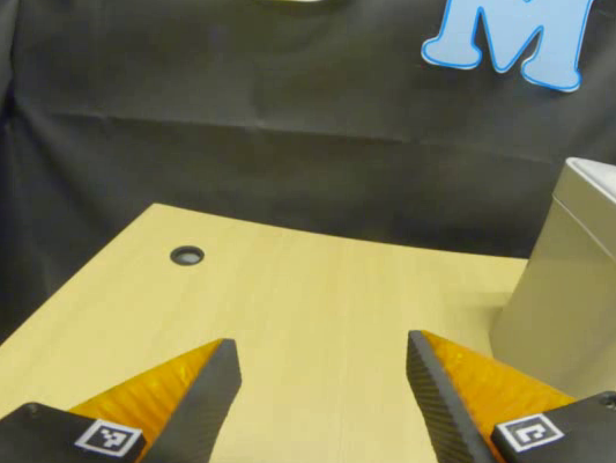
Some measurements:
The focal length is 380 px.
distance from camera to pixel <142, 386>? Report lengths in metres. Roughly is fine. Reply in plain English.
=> Estimated at 0.10 meters.
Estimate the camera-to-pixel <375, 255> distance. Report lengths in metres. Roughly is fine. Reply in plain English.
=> Somewhere near 0.66 meters.
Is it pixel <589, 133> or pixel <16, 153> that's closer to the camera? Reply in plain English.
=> The closer one is pixel <589, 133>.
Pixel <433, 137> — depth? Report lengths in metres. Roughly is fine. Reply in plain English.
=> 0.66 meters.
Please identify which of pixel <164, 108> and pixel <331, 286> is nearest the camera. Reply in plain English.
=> Pretty sure it's pixel <331, 286>.
